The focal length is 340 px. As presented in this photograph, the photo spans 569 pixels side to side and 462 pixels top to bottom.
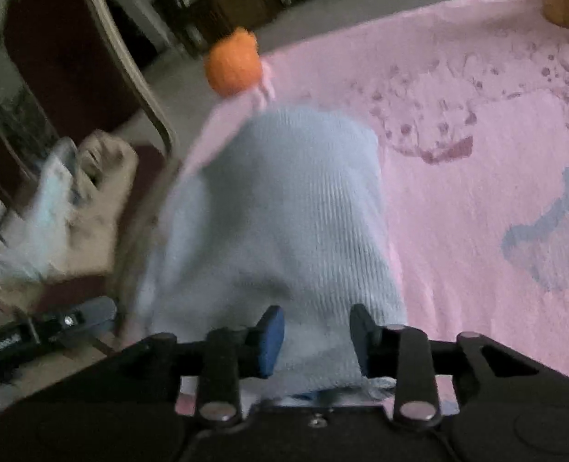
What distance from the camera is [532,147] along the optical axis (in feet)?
0.74

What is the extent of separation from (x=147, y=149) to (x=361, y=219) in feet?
1.46

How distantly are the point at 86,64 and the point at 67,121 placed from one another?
0.17 metres

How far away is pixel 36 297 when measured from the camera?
16.91 inches

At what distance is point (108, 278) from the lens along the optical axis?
0.41 m

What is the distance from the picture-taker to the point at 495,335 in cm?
17.5

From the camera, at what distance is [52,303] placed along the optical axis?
0.41 meters

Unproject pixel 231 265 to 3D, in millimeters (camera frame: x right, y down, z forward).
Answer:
(-36, 23, 229)

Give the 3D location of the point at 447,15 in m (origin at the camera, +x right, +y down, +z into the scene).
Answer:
(0.235, -0.327, 0.395)

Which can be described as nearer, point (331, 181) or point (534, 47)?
point (331, 181)

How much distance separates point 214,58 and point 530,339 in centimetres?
55.3

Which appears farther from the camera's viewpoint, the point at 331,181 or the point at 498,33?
the point at 498,33

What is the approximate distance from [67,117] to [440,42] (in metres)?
0.71

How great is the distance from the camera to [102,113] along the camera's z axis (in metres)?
0.56

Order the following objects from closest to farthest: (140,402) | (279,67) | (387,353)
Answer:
(140,402), (387,353), (279,67)

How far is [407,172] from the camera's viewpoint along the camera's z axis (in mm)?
281

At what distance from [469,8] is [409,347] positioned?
1.762 ft

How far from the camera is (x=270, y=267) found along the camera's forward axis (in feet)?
0.69

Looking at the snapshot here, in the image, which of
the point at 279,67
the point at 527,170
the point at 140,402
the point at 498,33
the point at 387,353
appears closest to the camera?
the point at 140,402

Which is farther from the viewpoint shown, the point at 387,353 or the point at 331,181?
the point at 331,181

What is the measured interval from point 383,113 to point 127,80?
418mm

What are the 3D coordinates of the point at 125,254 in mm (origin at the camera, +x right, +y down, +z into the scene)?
(-219, 32, 433)

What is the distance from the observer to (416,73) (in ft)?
1.17
